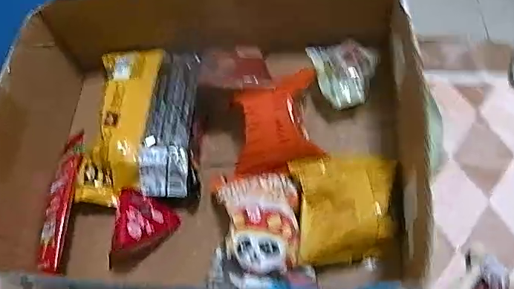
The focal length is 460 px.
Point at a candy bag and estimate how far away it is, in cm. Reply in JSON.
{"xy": [345, 194], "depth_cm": 32.7}
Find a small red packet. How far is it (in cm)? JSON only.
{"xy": [147, 221], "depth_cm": 35.7}
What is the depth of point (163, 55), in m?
0.410
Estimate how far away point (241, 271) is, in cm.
32.0
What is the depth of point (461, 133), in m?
0.381
